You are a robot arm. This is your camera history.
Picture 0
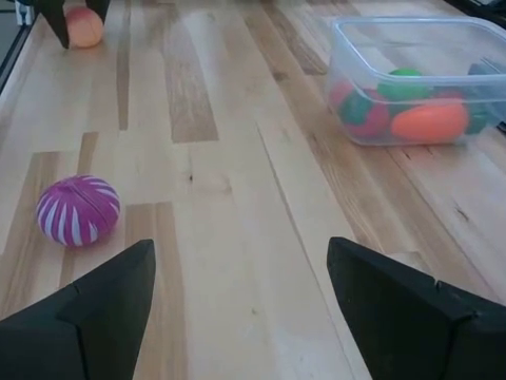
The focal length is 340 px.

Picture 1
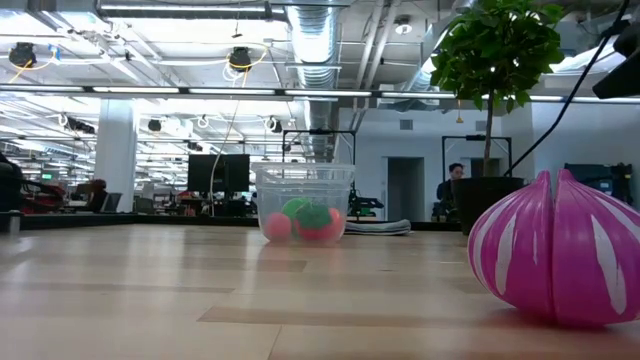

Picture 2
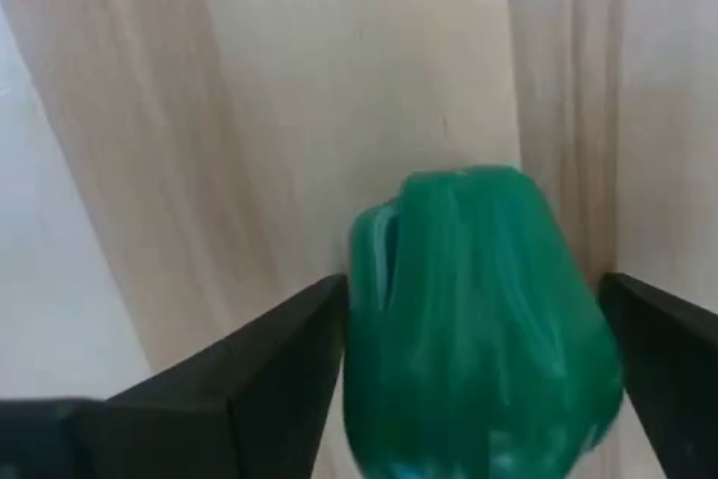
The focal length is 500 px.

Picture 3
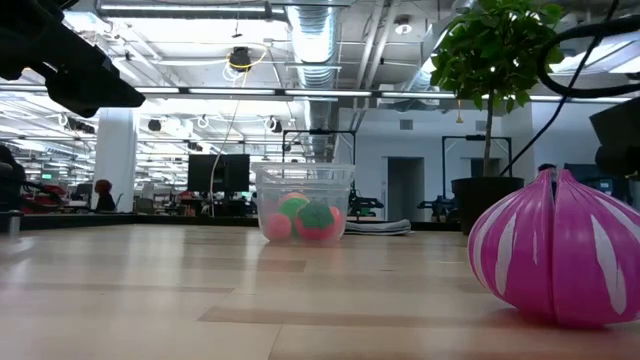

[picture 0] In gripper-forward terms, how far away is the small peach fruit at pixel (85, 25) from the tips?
0.391 m.
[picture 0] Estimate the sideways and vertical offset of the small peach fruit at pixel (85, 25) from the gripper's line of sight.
0.171 m to the left; 0.103 m up.
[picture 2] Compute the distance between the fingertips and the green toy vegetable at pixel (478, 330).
0.029 m.
